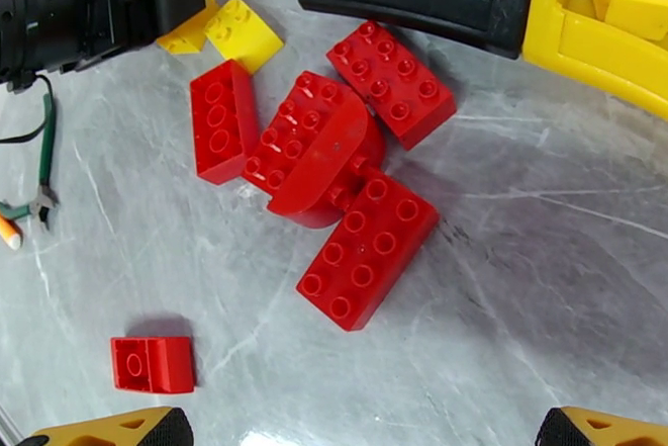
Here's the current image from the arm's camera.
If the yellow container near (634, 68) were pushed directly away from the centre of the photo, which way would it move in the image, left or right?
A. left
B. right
B
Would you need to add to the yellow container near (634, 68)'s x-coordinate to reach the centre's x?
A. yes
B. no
B
